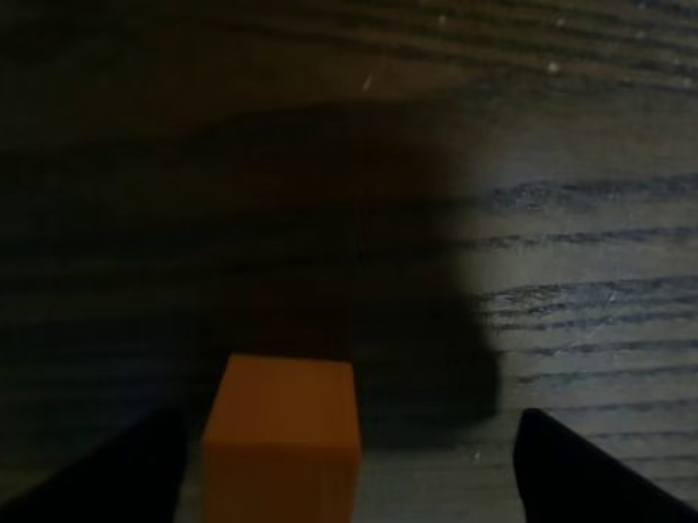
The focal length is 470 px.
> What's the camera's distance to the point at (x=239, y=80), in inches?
3.2
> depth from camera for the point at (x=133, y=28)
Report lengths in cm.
7.7
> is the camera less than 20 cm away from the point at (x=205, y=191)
Yes
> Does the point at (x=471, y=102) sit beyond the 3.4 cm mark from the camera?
Yes
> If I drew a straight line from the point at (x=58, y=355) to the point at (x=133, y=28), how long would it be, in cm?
6.5
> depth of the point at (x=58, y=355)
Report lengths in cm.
9.5
